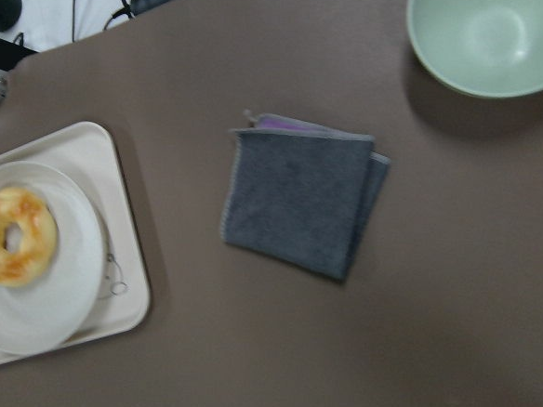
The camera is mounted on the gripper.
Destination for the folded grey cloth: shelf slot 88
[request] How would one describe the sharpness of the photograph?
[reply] The photograph is somewhat soft and lacks crisp detail.
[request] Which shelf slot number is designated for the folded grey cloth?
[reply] The folded grey cloth is designated for shelf slot 88.
[request] Am I right that the donut near (11, 238) is closer to the camera than the spot at (289, 188), or not? Return JSON.
[reply] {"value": false}
[request] Where along the depth axis is the spot at (482, 3), counting from the camera in cm? Return JSON.
[reply] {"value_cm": 34.9}
[request] Camera-to-spot at (264, 201) range in cm? Return JSON.
[reply] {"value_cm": 39.6}
[request] Does the spot at (120, 291) fall at a range of less than 83 cm from the camera? Return JSON.
[reply] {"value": true}
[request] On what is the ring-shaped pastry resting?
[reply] The ring-shaped pastry is resting on a round white plate.
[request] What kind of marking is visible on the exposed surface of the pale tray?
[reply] The tray bears a thin, dark line drawing with looping strokes.
